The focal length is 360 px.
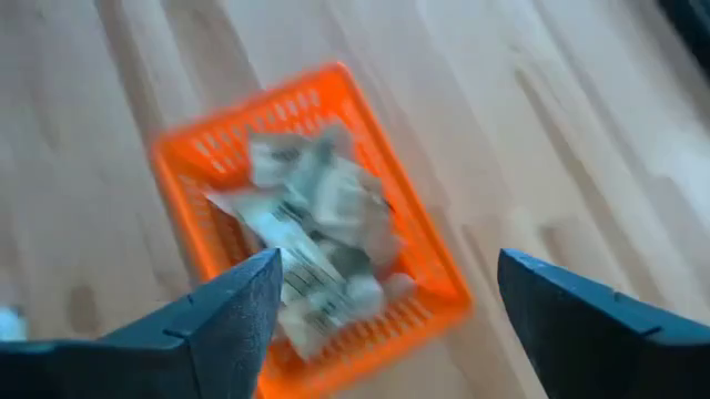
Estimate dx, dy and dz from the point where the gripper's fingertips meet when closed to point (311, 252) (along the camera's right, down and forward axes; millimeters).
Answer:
(-37, 9, 82)

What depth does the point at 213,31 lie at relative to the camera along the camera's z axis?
26.0cm

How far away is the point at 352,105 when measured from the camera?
0.663 ft

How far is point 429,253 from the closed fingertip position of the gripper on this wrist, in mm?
84

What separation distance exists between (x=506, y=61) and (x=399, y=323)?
20.7 centimetres

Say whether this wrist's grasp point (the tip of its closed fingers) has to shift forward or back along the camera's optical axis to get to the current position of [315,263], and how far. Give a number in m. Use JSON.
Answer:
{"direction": "forward", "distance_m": 0.082}

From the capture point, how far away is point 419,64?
0.265 metres

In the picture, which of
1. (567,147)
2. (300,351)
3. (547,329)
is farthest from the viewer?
(567,147)

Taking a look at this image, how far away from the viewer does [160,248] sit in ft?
0.749

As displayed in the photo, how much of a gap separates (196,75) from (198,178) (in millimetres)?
87

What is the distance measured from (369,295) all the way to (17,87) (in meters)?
0.275

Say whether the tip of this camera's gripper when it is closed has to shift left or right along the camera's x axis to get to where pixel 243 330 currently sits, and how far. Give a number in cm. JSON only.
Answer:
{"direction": "left", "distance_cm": 3.6}

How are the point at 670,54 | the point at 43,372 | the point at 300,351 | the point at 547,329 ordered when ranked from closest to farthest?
1. the point at 43,372
2. the point at 547,329
3. the point at 300,351
4. the point at 670,54

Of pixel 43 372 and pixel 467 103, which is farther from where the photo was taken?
pixel 467 103

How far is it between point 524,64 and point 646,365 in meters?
0.261

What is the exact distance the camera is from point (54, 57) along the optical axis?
248mm

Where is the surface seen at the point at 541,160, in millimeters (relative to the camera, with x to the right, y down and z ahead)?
(129, -29, 257)

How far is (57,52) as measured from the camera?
9.81 inches

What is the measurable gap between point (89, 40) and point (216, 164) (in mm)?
141

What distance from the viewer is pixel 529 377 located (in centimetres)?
22.7

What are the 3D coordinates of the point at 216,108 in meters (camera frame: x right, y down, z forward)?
(-0.100, -0.065, 0.249)

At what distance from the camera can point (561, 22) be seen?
0.280 m

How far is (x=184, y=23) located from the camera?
0.260 meters

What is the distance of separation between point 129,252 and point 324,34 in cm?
20.0

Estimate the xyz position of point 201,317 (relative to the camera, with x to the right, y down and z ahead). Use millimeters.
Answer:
(-29, 21, 65)

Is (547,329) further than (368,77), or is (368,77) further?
(368,77)

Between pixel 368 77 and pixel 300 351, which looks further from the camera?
pixel 368 77
